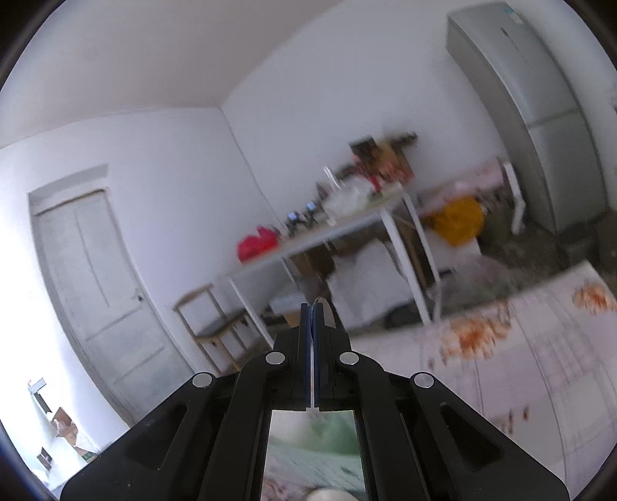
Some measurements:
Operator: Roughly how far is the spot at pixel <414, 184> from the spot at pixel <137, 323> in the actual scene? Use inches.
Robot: Approx. 104.7 inches
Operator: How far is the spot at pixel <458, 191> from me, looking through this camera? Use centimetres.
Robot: Approx. 145.9 centimetres
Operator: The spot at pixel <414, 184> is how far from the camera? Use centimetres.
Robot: Approx. 185.9 centimetres
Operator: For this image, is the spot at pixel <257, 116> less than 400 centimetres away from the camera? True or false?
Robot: True
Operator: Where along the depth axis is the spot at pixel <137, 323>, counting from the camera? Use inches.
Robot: Approx. 60.3 inches
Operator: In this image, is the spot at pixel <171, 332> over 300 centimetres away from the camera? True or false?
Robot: False
